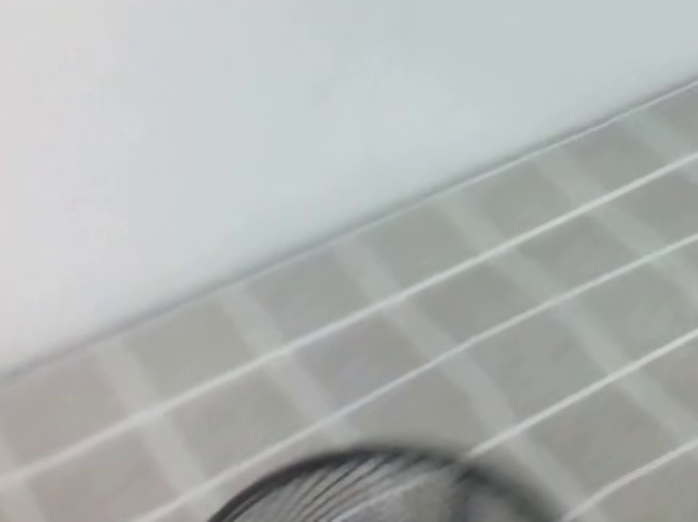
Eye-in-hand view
Find the depth of point (454, 170).

Approximately 542 millimeters.

Could you estimate how far point (347, 212) is from the camera?

The depth is 522 millimeters.

Is the camera more than 400 millimeters away from point (527, 227)? (Y/N)

Y.

I'd like to know the distance between point (527, 227) and point (347, 212).

~75 millimeters

Guess how far point (624, 240) is from the lens.

Looks like 522 millimeters.

Depth of point (142, 443) from the viewer?

Its depth is about 459 millimeters.

How far does the camera sit from point (395, 26)?

It's about 477 millimeters away.

Looking at this photo, what's the depth of point (35, 375)?

I'd say 487 millimeters.

